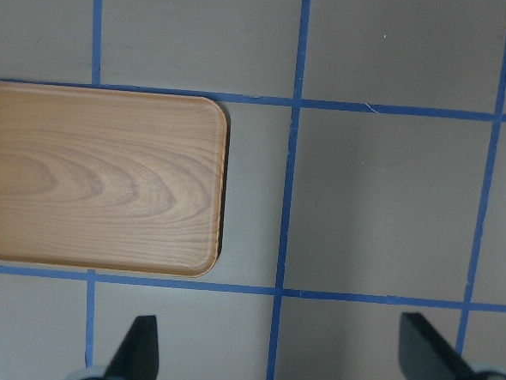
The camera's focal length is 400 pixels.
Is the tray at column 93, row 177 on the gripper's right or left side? Left.
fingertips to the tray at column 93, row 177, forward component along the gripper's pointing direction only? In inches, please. 13.4 inches.
